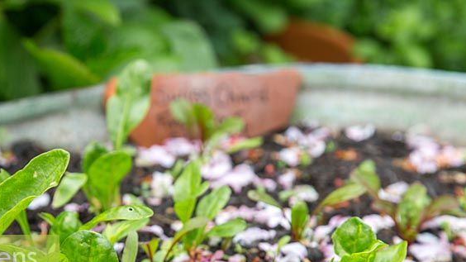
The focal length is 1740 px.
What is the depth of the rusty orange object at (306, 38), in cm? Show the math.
Edges: (265, 35), (353, 48)
Physical size ≈ 15.8 cm
Size in pixels = √((353 − 265)² + (48 − 35)²) = 89 px
Depth = focal length × physical size / size in pixels = 1740 × 15.8 / 89 = 308.9 cm
